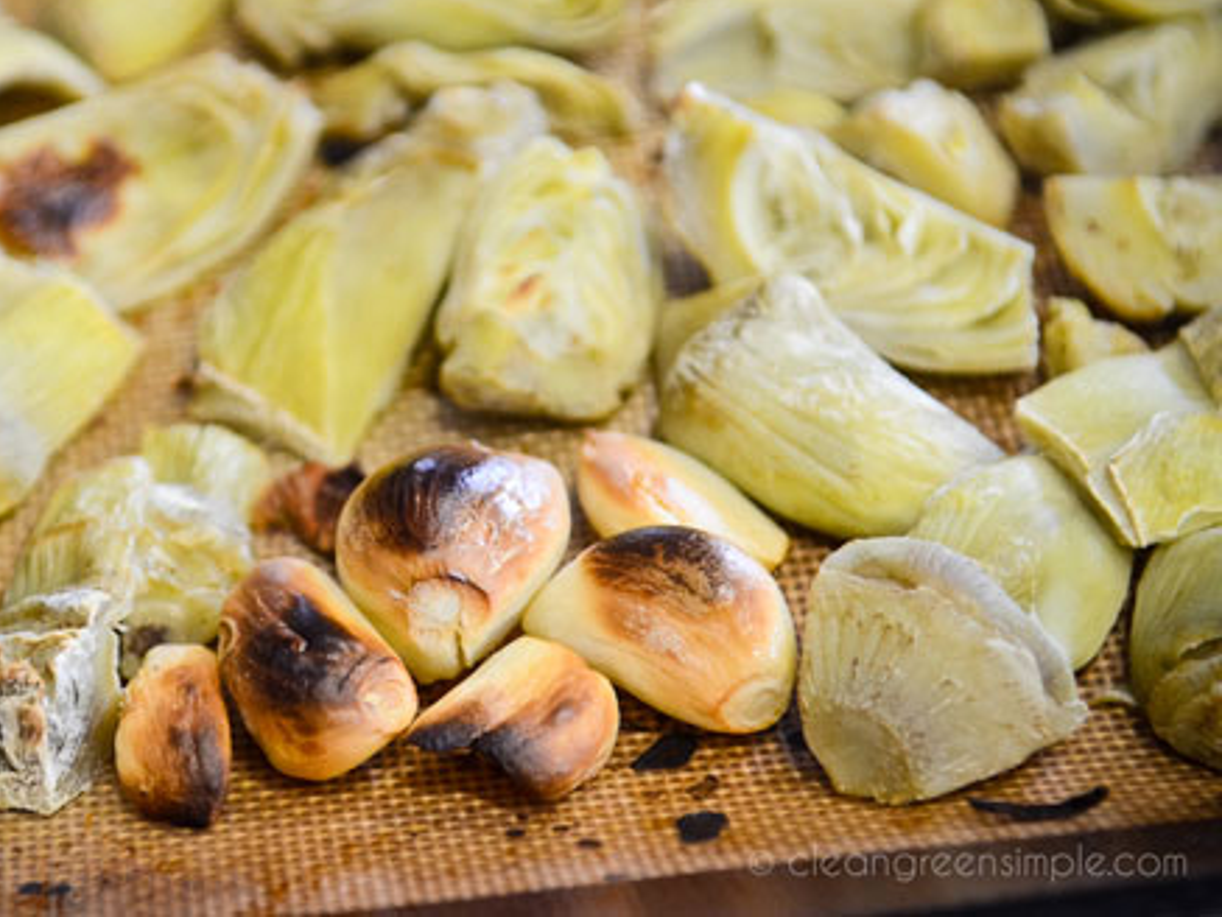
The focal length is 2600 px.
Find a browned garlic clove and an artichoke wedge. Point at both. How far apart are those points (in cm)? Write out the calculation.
Browned garlic clove: pixel (311, 672), depth ~ 25.7 cm
Artichoke wedge: pixel (88, 194), depth ~ 31.4 cm
Difference in the image plane ~ 5.8 cm
Depth difference = 31.4 - 25.7 = 5.7 cm
Straight-line distance = sqrt(difference in the image plane**2 + depth difference**2) = sqrt(5.8**2 + 5.7**2) = 8.1 cm
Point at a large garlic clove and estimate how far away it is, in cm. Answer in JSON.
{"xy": [678, 624], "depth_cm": 25.9}
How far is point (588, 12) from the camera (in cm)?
32.8
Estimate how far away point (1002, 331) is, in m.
0.291
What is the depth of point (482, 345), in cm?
28.8
